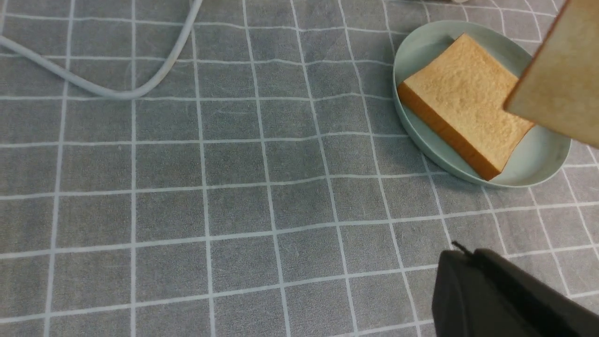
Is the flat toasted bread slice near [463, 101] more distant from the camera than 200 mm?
yes
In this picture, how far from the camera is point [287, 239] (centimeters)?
30.0 cm.
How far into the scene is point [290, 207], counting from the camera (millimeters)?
I'd say 311 mm.
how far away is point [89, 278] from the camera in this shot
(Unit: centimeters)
25.6 cm from the camera.
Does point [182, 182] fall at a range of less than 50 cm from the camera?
yes
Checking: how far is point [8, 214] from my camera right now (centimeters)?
I'd say 25.9 cm.
